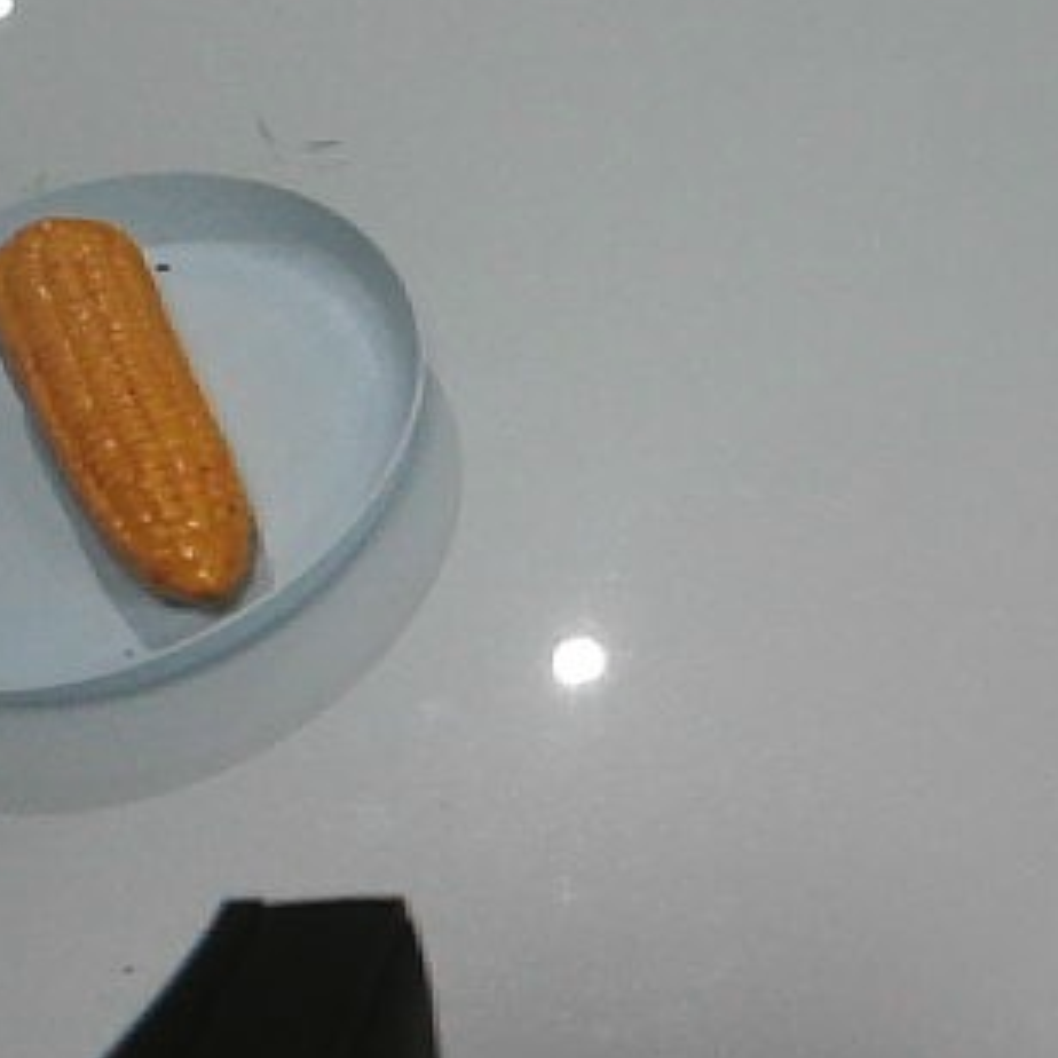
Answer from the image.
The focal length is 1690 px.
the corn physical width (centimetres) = 4.1
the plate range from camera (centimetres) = 50.3
